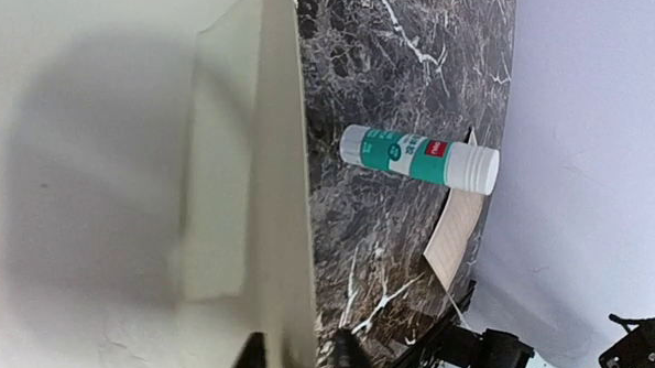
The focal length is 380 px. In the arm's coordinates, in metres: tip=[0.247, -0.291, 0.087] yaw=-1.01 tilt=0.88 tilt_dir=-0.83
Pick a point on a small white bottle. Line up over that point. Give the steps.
Small white bottle: at (458, 165)
Spot straight below the gripper: (163, 256)
Error right in the picture ≈ 0.120 m
Error up in the picture ≈ 0.019 m
Picture right, in the arm's axes = (cos(yaw), sin(yaw)) = (cos(-1.01), sin(-1.01)) = (0.532, -0.847)
Picture up, in the arm's axes = (-sin(yaw), cos(yaw)) = (0.847, 0.532)
Move = error right · picture right + error up · picture up = 0.120 · (0.532, -0.847) + 0.019 · (0.847, 0.532) = (0.080, -0.092) m
Goal = tip + move = (0.247, -0.291) + (0.080, -0.092) = (0.327, -0.383) m
Distance to move = √(0.080² + (-0.092)²) = 0.122 m
Already lined up (within 0.02 m)? 0.122 ≥ 0.02, so no
